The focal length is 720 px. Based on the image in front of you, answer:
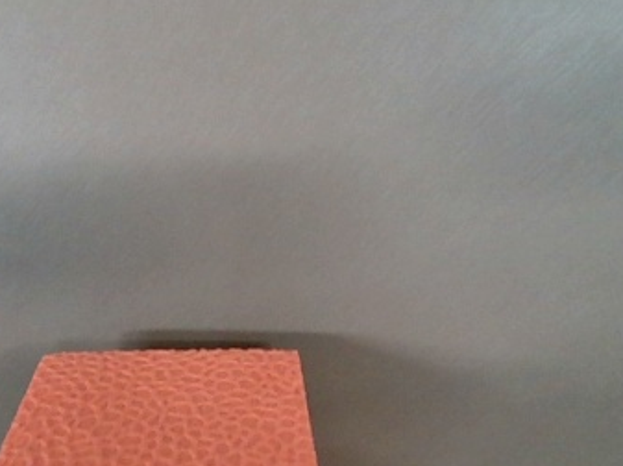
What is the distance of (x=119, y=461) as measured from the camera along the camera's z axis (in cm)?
11.7

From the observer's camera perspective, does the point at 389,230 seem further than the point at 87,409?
Yes

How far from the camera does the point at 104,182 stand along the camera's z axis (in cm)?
16.5

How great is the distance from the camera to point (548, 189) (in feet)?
0.540

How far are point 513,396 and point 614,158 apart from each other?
5.8cm

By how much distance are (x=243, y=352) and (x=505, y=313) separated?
0.202ft

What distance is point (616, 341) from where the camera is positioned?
0.175m

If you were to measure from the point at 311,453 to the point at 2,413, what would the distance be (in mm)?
98

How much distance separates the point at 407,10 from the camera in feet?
0.517

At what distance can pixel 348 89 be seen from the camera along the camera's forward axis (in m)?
0.161

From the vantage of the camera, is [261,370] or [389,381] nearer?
[261,370]

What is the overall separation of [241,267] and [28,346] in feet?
0.195

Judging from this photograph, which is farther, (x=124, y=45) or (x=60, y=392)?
(x=124, y=45)

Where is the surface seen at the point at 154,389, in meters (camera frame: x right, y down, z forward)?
(-0.032, 0.031, 0.140)

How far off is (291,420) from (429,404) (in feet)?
0.170

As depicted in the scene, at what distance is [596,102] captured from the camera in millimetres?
161

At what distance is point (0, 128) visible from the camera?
16.2cm

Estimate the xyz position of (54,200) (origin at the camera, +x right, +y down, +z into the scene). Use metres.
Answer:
(-0.062, -0.008, 0.166)

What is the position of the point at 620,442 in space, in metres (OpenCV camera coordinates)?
(0.073, 0.050, 0.178)

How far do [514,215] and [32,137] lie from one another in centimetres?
11.2

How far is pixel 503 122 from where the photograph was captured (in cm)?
16.2
